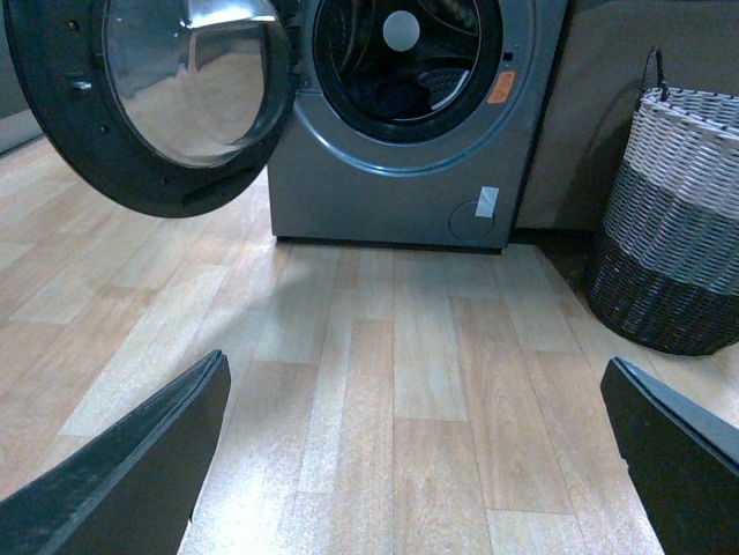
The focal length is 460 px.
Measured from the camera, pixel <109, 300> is 38.2 inches away.
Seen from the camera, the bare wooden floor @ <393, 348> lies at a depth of 35.8 inches.
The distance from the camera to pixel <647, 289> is 35.6 inches.
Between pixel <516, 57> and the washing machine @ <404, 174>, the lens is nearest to pixel <516, 57>.
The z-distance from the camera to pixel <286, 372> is 32.9 inches.
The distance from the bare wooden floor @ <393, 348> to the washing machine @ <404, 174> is 16.2 inches.
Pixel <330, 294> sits 40.8 inches from the camera.
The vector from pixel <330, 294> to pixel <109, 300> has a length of 18.5 inches.
